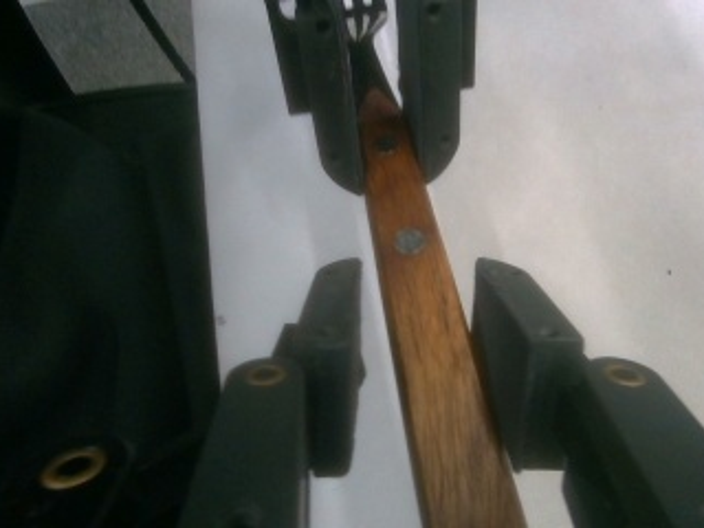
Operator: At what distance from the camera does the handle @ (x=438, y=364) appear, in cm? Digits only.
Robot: 7.9
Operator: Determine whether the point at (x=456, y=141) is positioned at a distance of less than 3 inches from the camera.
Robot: Nope.
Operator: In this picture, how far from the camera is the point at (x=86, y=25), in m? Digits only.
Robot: 1.074
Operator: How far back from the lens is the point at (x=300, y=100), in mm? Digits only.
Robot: 101
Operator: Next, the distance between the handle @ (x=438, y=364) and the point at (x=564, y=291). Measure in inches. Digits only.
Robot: 3.3
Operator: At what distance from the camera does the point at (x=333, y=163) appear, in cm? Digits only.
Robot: 10.5
